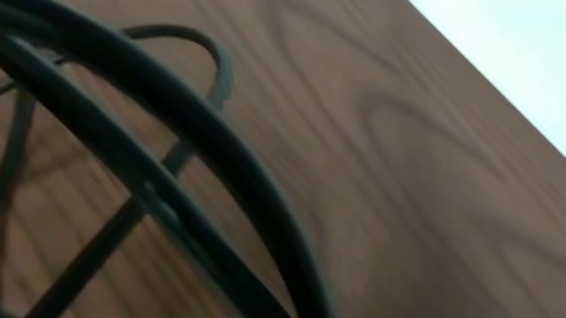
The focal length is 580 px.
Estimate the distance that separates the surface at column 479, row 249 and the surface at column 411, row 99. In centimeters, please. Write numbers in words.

Eleven centimetres.

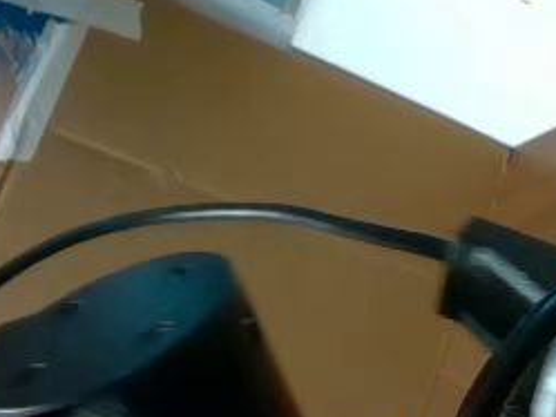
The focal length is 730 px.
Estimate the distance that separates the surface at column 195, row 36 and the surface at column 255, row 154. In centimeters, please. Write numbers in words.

Seventeen centimetres.

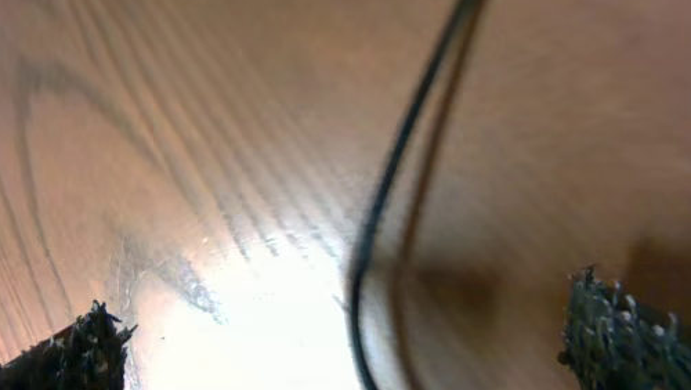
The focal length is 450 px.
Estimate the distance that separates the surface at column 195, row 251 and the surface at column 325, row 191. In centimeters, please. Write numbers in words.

Six centimetres.

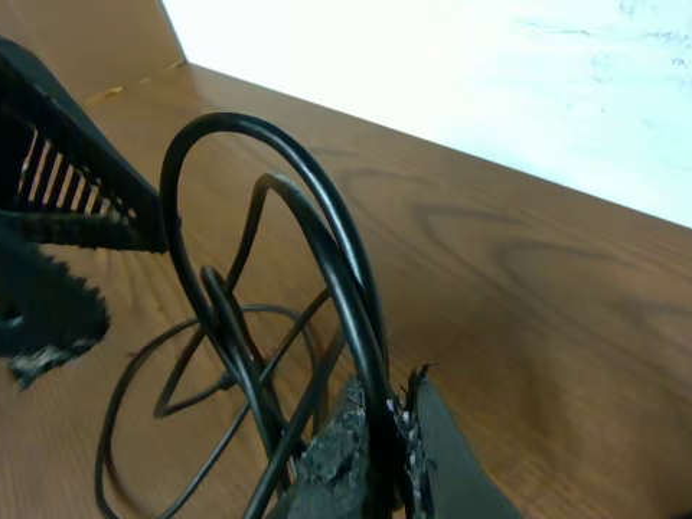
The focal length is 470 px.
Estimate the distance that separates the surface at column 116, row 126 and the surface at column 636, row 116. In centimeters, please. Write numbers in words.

Seventy-four centimetres.

